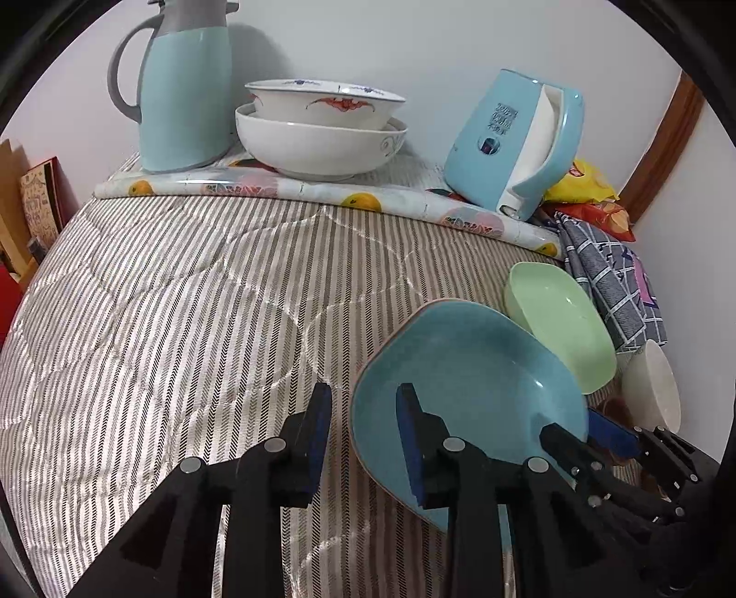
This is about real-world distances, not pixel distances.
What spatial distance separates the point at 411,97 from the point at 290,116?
23.3 centimetres

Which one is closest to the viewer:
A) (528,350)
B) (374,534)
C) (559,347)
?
(374,534)

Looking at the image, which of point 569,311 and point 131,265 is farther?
point 569,311

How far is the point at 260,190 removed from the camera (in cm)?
23.9

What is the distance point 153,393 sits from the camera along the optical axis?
0.14 m

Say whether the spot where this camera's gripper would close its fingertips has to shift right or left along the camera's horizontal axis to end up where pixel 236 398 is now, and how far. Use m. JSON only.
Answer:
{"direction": "left", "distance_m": 0.075}

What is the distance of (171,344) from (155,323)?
0.077 feet

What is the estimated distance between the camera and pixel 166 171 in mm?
241

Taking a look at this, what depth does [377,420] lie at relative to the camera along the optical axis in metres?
0.15

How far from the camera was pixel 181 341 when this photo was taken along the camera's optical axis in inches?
6.30

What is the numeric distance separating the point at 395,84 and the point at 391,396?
0.41m

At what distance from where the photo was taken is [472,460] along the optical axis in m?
0.07

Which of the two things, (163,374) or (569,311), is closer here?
(163,374)

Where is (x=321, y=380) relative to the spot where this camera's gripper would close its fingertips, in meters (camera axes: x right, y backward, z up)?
(-0.025, -0.040, -0.003)

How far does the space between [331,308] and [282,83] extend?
31.5 centimetres

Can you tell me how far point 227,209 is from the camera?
0.23 metres

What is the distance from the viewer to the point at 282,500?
6.5cm

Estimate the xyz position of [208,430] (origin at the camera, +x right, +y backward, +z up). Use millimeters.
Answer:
(-89, -136, -64)

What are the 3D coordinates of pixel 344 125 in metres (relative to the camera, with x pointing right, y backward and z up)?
(-0.017, -0.214, 0.177)

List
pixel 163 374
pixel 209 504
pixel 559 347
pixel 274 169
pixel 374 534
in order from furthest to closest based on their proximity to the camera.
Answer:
pixel 274 169 > pixel 559 347 > pixel 163 374 > pixel 374 534 > pixel 209 504

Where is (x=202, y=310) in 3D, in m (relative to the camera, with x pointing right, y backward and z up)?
(-0.113, -0.176, 0.007)

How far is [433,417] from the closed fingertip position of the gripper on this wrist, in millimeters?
44

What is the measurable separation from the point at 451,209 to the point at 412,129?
0.21 m

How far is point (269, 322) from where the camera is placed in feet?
0.60

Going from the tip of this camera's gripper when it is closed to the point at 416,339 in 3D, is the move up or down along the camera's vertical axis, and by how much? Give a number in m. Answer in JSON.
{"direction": "up", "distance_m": 0.022}

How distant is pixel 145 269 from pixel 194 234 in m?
0.05

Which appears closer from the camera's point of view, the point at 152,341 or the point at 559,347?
the point at 152,341
